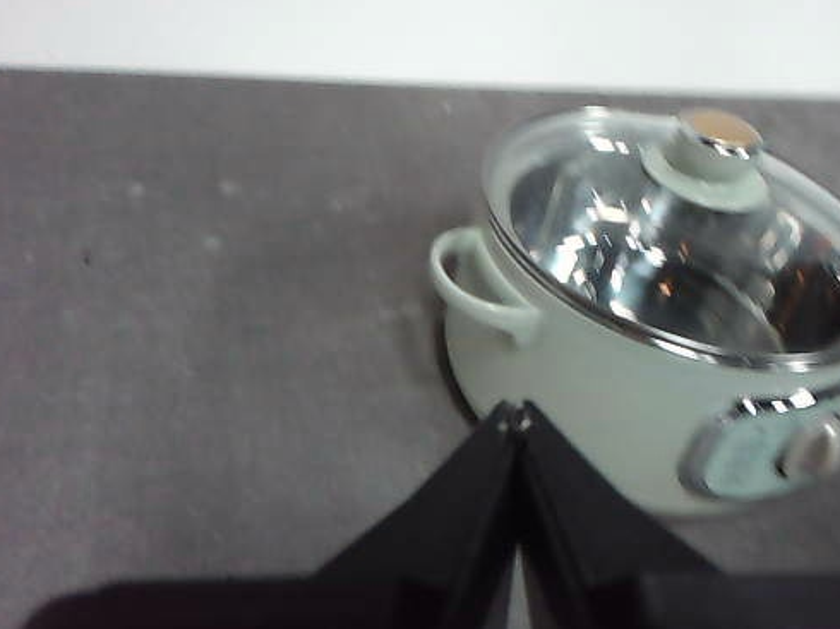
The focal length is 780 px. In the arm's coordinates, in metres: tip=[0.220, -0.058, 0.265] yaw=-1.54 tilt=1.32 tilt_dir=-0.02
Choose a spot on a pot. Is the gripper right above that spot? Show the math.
Pot: at (657, 338)
Spot straight below the gripper: below the image
Offset right in the image ≈ 0.087 m
Offset up in the image ≈ 0.172 m
Image right, in the arm's axes = (cos(yaw), sin(yaw)) = (cos(-1.54), sin(-1.54)) = (0.031, -1.000)
Image up, in the arm's axes = (-sin(yaw), cos(yaw)) = (1.000, 0.031)
Move = offset right × image right + offset up × image up = 0.087 × (0.031, -1.000) + 0.172 × (1.000, 0.031) = (0.175, -0.082) m
Target = tip + move = (0.220, -0.058) + (0.175, -0.082) = (0.395, -0.140) m
Distance to move = √(0.175² + (-0.082)²) = 0.193 m
Lined up (within 0.02 m)? 0.193 ≥ 0.02, so no
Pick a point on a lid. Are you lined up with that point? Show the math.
Lid: at (770, 239)
Spot straight below the gripper: below the image
Offset right in the image ≈ 0.201 m
Offset up in the image ≈ 0.338 m
Image right, in the arm's axes = (cos(yaw), sin(yaw)) = (cos(-1.54), sin(-1.54)) = (0.031, -1.000)
Image up, in the arm's axes = (-sin(yaw), cos(yaw)) = (1.000, 0.031)
Move = offset right × image right + offset up × image up = 0.201 × (0.031, -1.000) + 0.338 × (1.000, 0.031) = (0.344, -0.191) m
Target = tip + move = (0.220, -0.058) + (0.344, -0.191) = (0.564, -0.249) m
Distance to move = √(0.344² + (-0.191)²) = 0.393 m
Lined up (within 0.02 m)? 0.393 ≥ 0.02, so no
